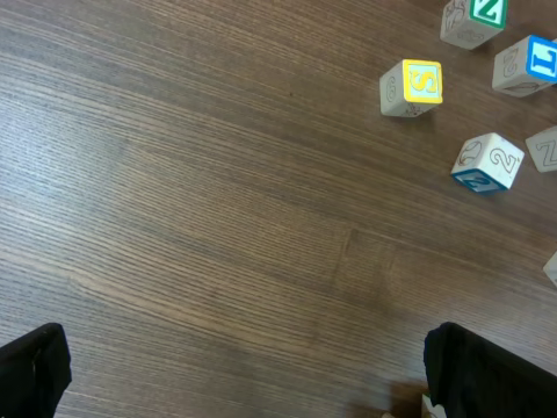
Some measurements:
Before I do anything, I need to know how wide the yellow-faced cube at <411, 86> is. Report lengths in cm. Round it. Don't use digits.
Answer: four centimetres
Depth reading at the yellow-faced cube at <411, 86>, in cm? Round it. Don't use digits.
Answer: twenty-five centimetres
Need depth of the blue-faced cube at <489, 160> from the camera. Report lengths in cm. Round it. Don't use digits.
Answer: twenty-six centimetres
